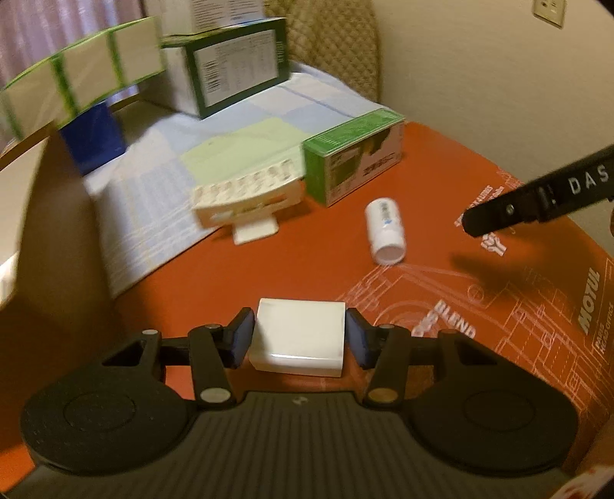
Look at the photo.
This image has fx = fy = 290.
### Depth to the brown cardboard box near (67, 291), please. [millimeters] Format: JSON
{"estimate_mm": 119}

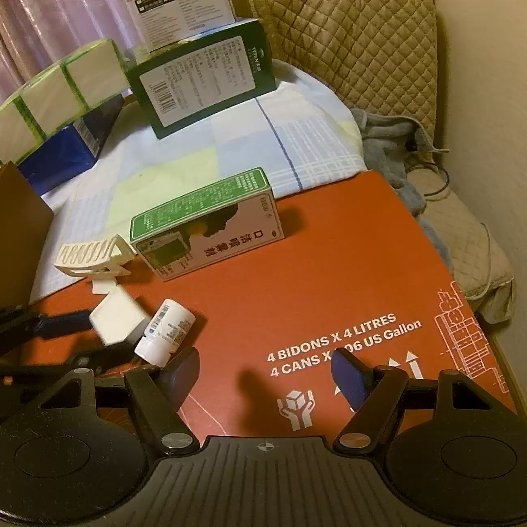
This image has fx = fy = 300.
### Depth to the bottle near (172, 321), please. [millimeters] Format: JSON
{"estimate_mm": 204}

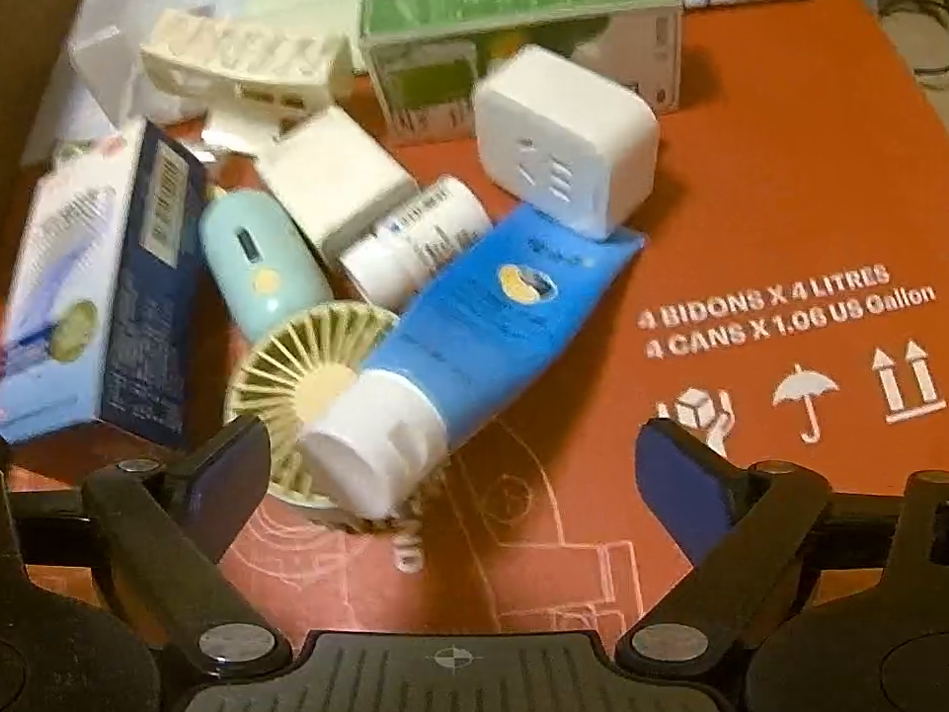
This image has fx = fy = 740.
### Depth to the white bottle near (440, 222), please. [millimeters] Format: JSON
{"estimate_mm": 239}

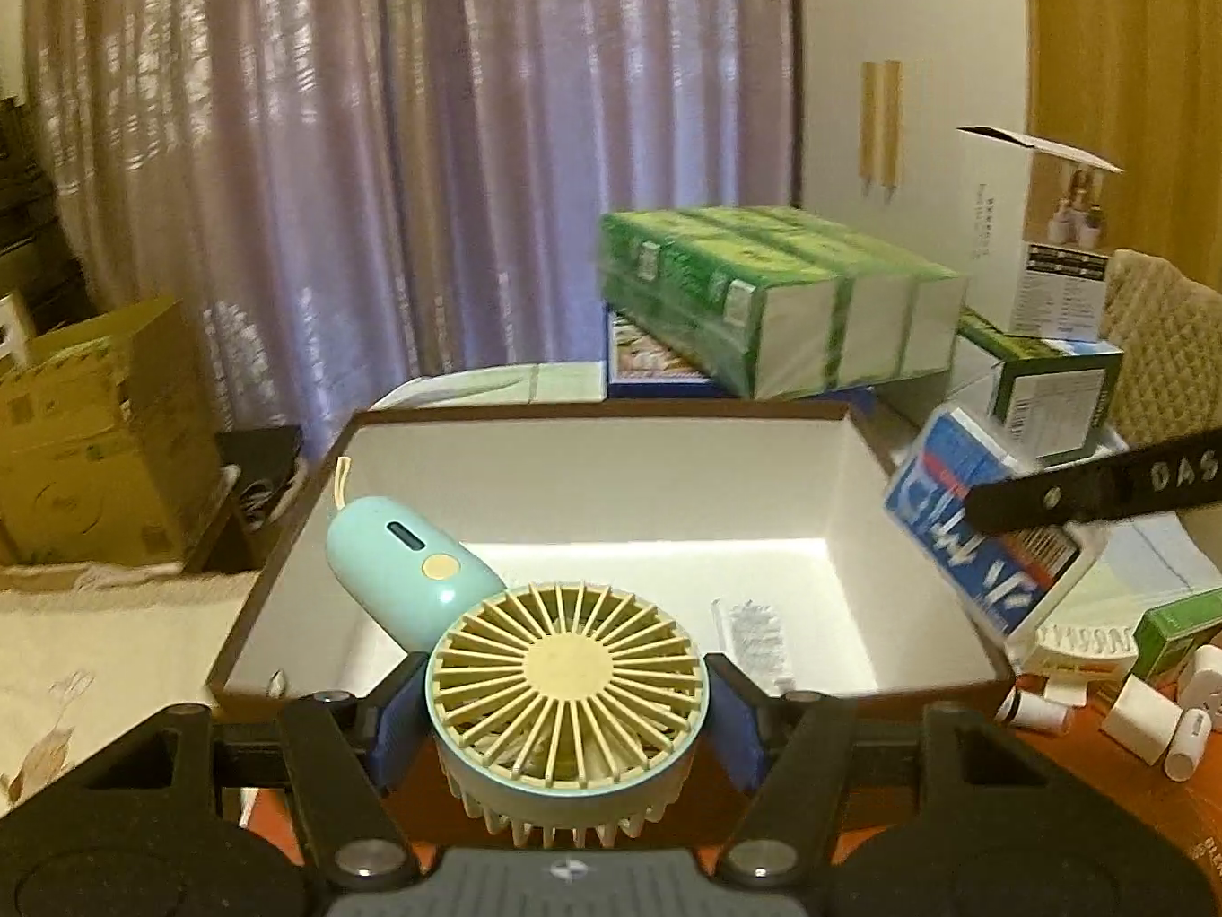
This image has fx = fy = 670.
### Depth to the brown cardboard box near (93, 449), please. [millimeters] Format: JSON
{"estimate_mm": 873}

